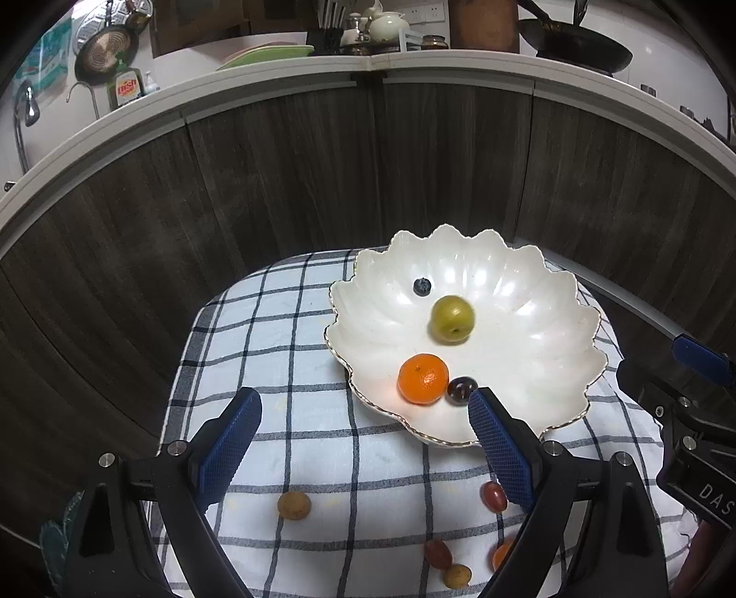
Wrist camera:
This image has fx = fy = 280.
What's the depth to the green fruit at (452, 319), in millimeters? 281 mm
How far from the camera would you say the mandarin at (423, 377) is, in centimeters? 23.4 cm
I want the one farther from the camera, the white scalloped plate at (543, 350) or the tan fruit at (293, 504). the white scalloped plate
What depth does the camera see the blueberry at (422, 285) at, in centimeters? 34.7 cm
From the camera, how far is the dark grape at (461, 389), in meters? 0.233 m
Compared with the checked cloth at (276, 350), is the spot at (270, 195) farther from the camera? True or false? true
